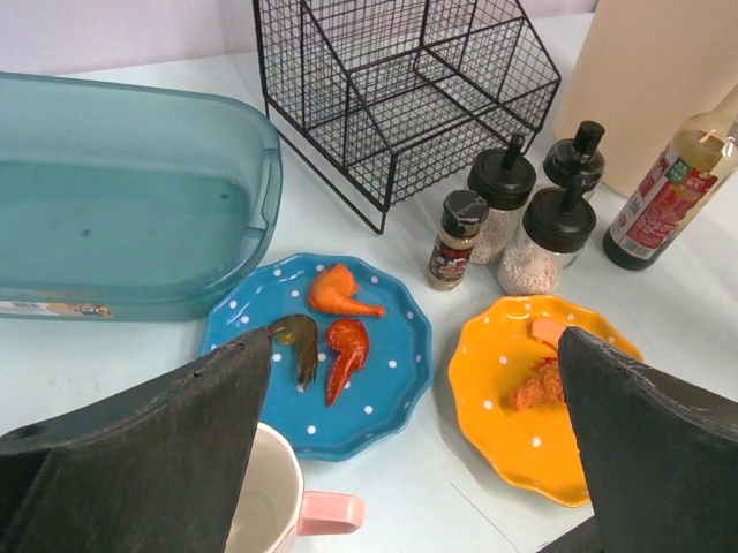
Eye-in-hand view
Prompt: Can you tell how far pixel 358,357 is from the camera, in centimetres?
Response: about 43.2 cm

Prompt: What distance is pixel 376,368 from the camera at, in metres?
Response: about 0.439 m

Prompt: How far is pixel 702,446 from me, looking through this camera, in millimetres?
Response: about 69 mm

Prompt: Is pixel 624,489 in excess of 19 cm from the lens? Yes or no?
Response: no

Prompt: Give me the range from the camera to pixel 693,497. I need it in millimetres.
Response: about 72 mm

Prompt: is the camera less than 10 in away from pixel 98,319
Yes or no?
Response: no

